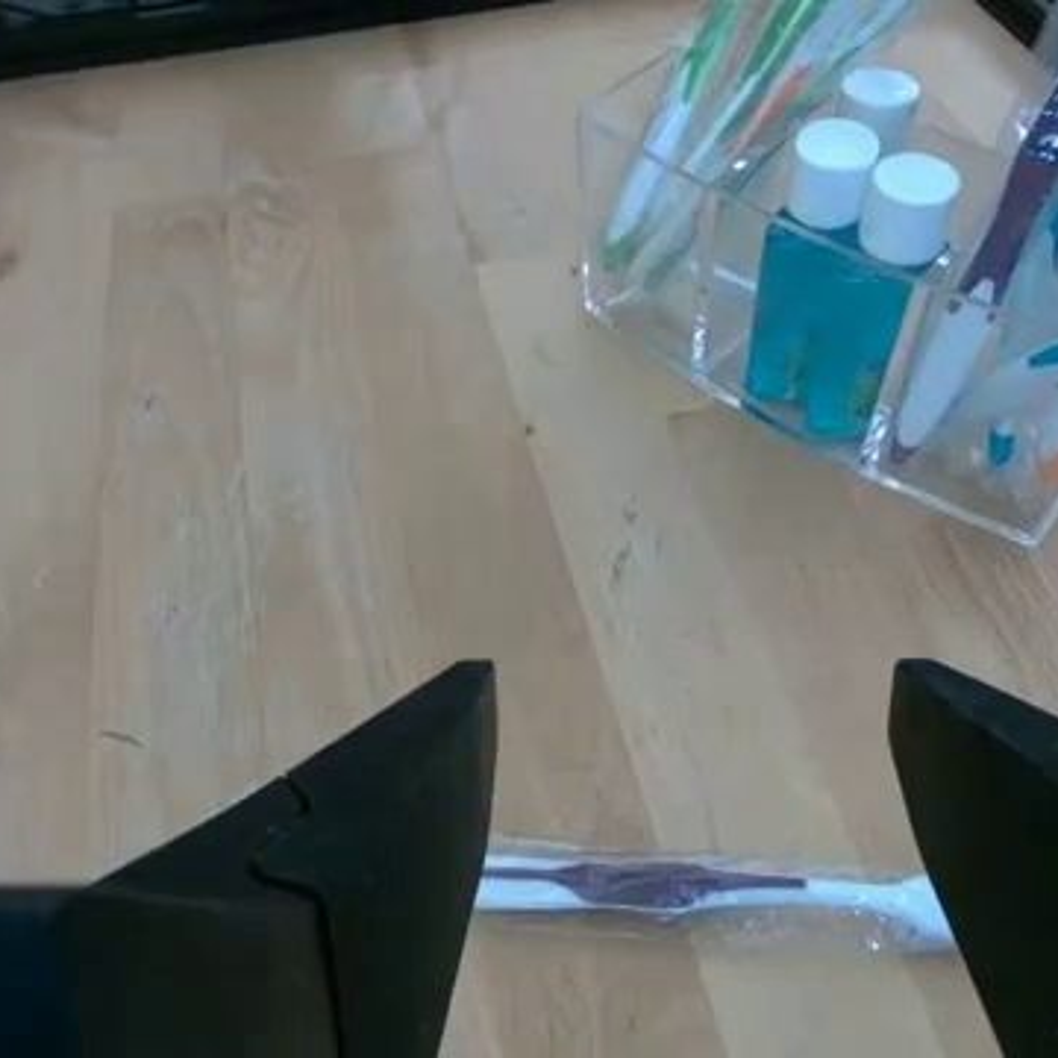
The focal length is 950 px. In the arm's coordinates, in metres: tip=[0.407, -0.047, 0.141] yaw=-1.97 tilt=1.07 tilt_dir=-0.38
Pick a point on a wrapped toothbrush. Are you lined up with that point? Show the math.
Wrapped toothbrush: pixel (683, 880)
Going straight down, the gripper lands at: (670, 1007)
Gap right in the image ≈ 0.003 m
Gap up in the image ≈ 0.024 m
Image right, in the arm's axes = (cos(yaw), sin(yaw)) = (cos(-1.97), sin(-1.97)) = (-0.389, -0.921)
Image up, in the arm's axes = (-sin(yaw), cos(yaw)) = (0.921, -0.389)
Move = gap right · image right + gap up · image up = 0.003 · (-0.389, -0.921) + 0.024 · (0.921, -0.389) = (0.021, -0.012) m
New position = tip + move = (0.407, -0.047) + (0.021, -0.012) = (0.428, -0.059) m
Length of the move = √(0.021² + (-0.012)²) = 0.024 m
Lined up (within 0.02 m)? 0.024 ≥ 0.02, so no
